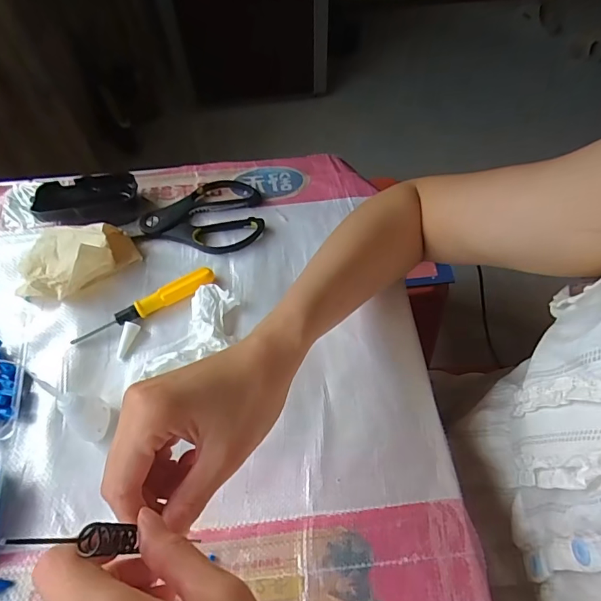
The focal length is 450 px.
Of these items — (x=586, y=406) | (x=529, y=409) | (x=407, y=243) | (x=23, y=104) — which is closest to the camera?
(x=586, y=406)

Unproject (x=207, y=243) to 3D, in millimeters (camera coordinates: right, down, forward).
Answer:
(-102, -63, 492)

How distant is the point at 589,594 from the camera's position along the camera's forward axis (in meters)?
0.31

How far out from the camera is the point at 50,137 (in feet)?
4.42

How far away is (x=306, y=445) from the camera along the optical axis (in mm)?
380

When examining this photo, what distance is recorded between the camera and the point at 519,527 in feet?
1.26

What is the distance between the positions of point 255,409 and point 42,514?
0.779 ft

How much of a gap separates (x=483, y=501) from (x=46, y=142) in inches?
58.19

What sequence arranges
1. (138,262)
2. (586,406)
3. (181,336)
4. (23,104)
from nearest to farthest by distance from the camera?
(586,406) < (181,336) < (138,262) < (23,104)

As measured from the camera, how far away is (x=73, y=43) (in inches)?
57.01

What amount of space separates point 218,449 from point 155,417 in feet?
0.13

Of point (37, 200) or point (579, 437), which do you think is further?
point (37, 200)

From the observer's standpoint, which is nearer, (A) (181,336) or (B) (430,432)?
(B) (430,432)

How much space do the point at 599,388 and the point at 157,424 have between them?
0.27m

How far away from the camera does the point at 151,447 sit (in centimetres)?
22.7

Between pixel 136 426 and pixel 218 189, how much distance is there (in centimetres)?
36.1

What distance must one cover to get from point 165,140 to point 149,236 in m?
1.48

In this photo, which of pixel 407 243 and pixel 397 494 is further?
pixel 407 243

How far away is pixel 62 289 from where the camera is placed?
0.44m

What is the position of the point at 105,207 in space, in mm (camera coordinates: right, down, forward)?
(-223, -106, 514)

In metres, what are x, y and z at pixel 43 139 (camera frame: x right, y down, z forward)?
(-0.766, -0.481, 1.342)

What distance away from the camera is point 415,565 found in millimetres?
328

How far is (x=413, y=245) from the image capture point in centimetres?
39.8
